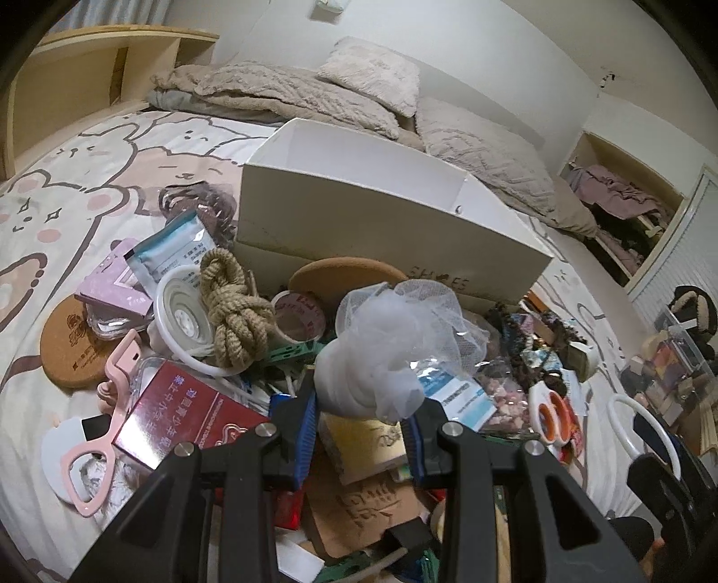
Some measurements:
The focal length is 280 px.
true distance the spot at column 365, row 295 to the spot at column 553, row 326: 287 mm
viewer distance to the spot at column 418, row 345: 82 mm
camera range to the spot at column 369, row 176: 413 mm
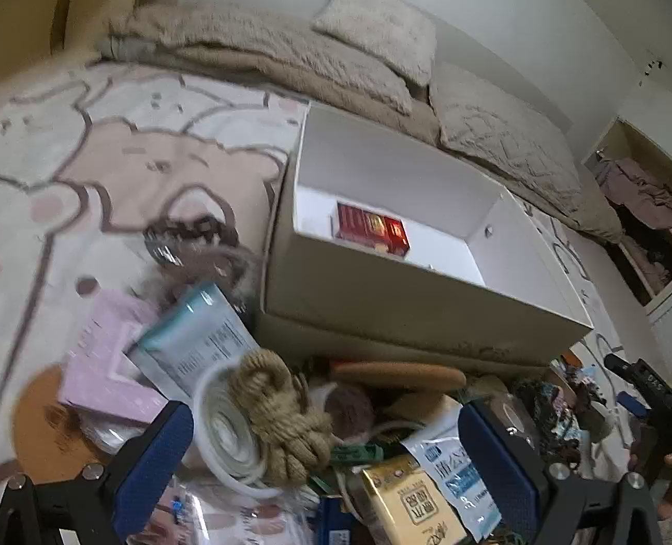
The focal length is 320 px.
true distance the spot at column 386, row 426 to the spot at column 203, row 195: 302 mm
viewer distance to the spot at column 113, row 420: 124 mm
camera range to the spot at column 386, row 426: 203 mm
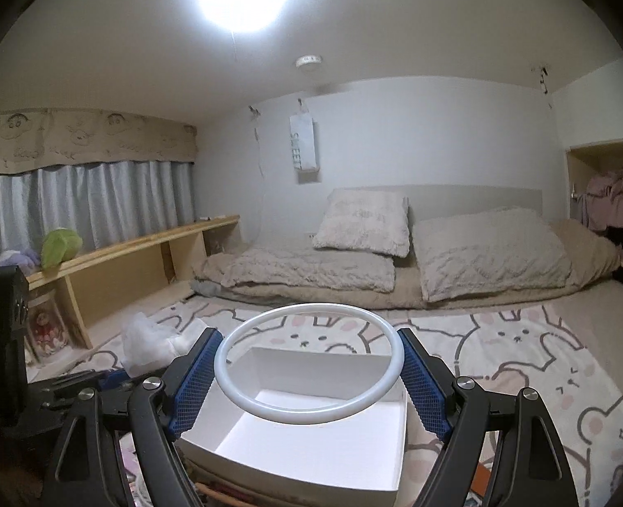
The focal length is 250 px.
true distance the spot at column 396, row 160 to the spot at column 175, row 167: 1217 mm
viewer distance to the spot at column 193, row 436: 285 mm
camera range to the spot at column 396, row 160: 1113 mm
